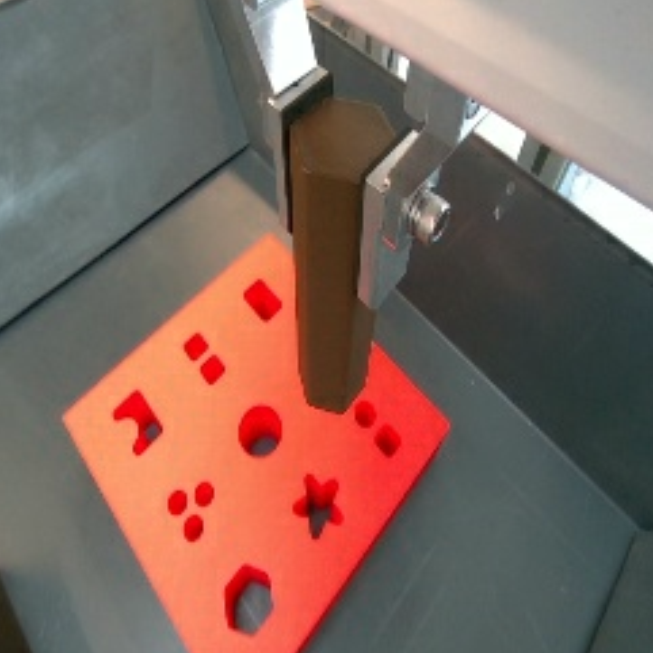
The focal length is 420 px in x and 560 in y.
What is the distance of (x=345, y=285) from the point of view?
0.463ft

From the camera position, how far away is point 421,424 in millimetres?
354

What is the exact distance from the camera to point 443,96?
0.330 ft

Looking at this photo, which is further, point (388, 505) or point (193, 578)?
point (388, 505)

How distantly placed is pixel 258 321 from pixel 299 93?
0.27 meters

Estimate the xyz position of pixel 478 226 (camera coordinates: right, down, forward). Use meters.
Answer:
(0.133, -0.066, 0.373)

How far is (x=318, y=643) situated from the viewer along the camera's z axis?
1.063 feet

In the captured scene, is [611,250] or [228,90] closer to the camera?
[611,250]

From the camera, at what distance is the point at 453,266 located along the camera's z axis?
408 millimetres

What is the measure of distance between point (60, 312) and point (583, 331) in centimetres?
49.9

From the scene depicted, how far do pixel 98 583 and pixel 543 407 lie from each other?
1.327 feet

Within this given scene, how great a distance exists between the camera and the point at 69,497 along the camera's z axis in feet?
1.18

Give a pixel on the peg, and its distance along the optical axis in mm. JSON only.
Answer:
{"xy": [331, 285], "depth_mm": 143}

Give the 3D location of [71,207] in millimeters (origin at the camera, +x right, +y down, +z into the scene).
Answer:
(-279, -98, 454)

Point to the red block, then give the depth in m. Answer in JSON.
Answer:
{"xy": [142, 367], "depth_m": 0.362}

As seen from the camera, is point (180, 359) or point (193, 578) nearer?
point (193, 578)

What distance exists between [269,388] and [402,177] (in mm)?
264

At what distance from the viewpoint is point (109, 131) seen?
47.3 centimetres

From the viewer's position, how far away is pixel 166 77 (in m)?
0.50
